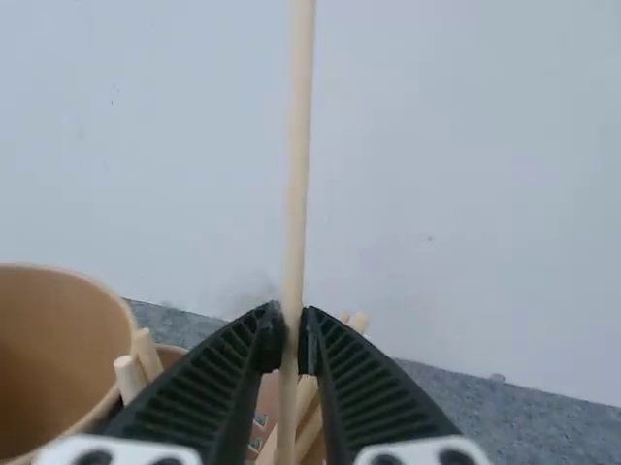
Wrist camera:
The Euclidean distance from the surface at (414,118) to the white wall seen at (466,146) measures 1.8 inches.
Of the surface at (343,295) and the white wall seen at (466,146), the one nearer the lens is the white wall seen at (466,146).
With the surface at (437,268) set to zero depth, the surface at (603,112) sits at -2.7 inches.
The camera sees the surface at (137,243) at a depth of 16.5 inches.
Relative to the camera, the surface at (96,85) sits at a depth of 13.7 inches.
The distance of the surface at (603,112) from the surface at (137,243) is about 15.7 inches.
